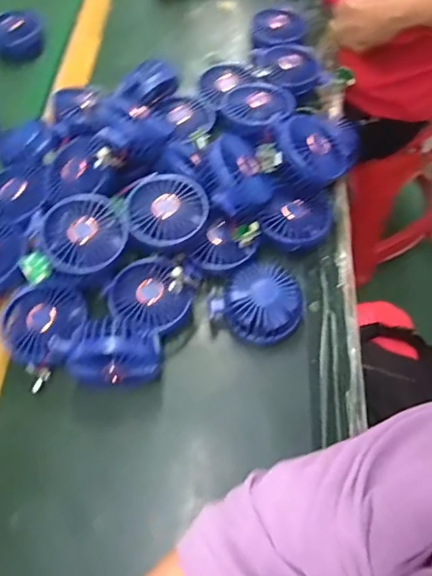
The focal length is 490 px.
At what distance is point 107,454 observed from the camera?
19.59 inches

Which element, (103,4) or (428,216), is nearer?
(103,4)

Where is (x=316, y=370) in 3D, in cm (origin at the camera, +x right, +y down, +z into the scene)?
(10.8, 8.9, 52.8)

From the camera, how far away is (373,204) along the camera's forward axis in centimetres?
113.5

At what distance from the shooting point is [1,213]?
1.896 ft

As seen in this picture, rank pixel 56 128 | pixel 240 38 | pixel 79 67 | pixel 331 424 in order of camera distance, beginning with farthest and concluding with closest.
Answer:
pixel 240 38
pixel 79 67
pixel 56 128
pixel 331 424

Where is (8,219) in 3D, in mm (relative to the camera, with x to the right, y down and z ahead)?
(-244, -80, 575)

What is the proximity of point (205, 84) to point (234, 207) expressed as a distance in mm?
261

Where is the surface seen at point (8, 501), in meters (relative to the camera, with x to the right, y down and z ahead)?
(-0.198, 0.204, 0.477)

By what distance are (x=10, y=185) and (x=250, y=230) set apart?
29.8 cm

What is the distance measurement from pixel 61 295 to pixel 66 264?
0.043 metres

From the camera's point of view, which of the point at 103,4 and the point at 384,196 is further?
the point at 384,196

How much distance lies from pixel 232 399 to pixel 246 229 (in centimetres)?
19.1

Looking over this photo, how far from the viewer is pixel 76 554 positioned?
0.454m

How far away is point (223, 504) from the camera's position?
0.408 m

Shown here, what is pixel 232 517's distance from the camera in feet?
1.295

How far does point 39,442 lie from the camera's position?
494mm

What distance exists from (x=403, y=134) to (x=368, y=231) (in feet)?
0.961

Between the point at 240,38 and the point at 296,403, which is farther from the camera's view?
the point at 240,38

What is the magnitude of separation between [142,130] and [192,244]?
0.466 ft

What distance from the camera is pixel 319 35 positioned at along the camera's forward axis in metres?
0.801

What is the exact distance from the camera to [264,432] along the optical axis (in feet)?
1.753

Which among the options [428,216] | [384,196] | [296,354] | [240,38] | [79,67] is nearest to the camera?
[296,354]
